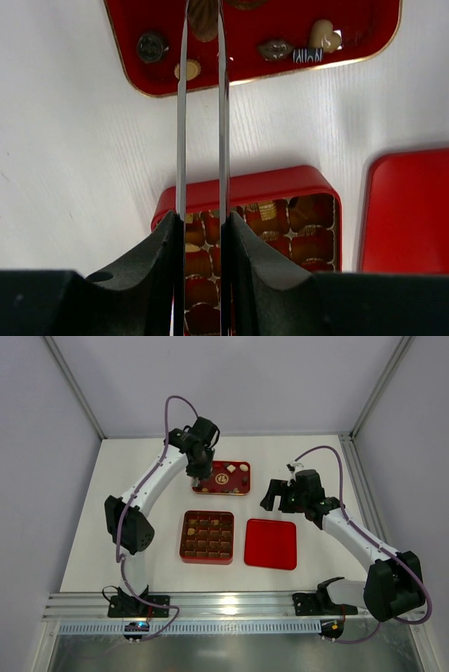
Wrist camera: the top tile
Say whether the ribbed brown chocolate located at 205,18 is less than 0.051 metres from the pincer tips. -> no
